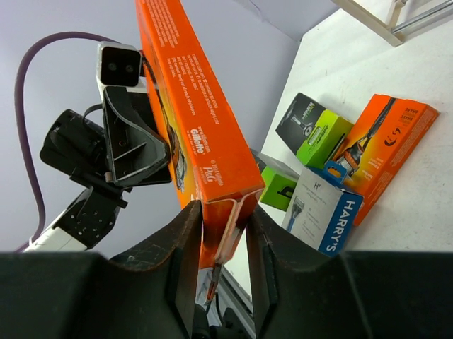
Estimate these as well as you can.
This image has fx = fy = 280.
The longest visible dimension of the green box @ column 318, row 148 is 91 millimetres.
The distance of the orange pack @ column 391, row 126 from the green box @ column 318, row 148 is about 109 millimetres.
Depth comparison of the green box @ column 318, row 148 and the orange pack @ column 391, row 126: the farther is the green box.
